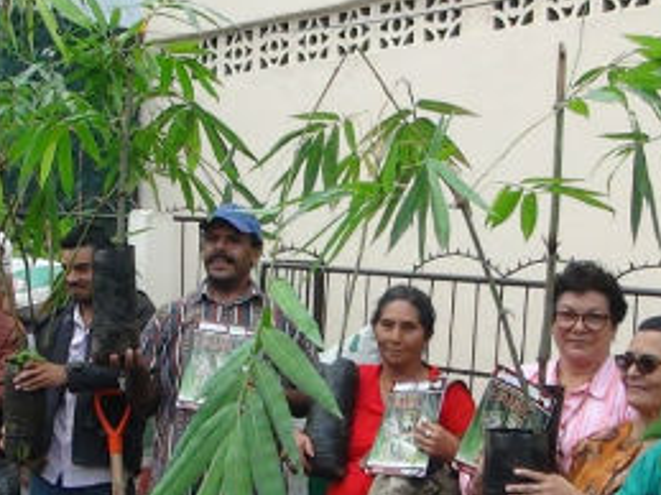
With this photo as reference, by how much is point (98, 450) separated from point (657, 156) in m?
2.78

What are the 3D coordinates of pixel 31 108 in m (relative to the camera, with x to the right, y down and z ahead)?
(-0.78, -0.37, 3.50)

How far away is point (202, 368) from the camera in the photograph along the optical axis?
3976mm

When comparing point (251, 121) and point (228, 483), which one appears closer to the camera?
point (228, 483)

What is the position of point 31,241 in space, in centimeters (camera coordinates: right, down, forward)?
(-88, -2, 391)

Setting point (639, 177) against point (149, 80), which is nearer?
point (639, 177)

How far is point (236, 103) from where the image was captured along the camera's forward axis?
27.3ft

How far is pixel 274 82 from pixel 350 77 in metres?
0.67

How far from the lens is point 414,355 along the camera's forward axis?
4.01 metres

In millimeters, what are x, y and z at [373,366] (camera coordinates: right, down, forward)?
(132, 364, 4155)

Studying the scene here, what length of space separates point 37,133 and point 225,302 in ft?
4.05

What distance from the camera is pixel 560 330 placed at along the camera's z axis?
378 centimetres

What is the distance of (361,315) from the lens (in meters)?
6.67

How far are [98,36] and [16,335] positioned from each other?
127cm

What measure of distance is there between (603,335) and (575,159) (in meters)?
2.68

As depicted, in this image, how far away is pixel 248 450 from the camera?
2.09 meters

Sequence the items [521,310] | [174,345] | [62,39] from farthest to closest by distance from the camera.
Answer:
[521,310] → [174,345] → [62,39]

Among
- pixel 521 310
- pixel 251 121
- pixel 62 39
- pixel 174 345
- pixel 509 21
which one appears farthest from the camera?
pixel 251 121

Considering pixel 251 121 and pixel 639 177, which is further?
pixel 251 121

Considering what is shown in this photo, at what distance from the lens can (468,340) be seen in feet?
20.9

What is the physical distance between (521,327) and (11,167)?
7.60 ft

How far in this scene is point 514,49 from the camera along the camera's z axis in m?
6.67

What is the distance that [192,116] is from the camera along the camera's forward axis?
360 cm
